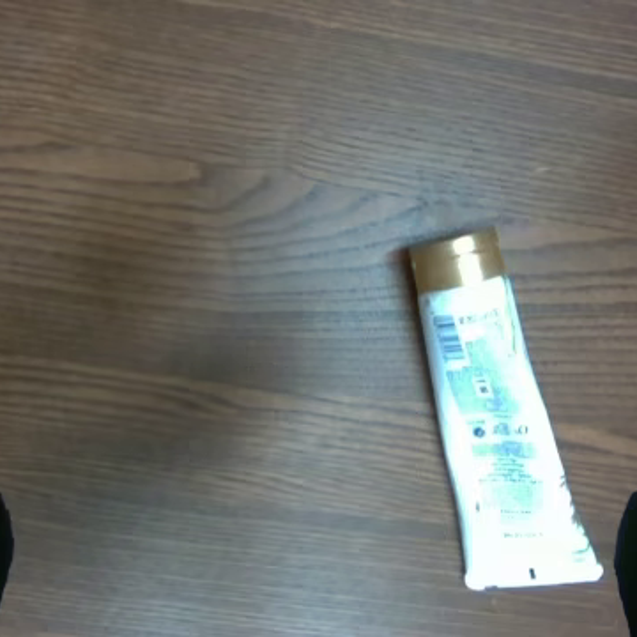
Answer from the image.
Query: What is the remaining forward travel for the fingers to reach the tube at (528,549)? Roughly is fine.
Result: 16 cm
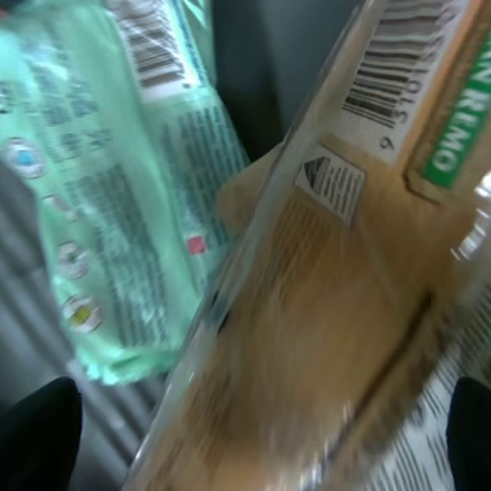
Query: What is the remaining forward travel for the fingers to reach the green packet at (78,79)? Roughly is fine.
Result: 6 cm
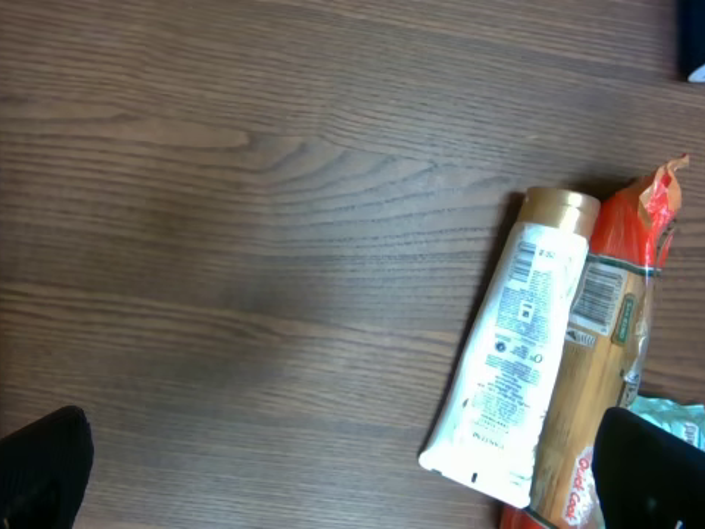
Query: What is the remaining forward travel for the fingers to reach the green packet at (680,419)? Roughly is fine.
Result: 20 cm
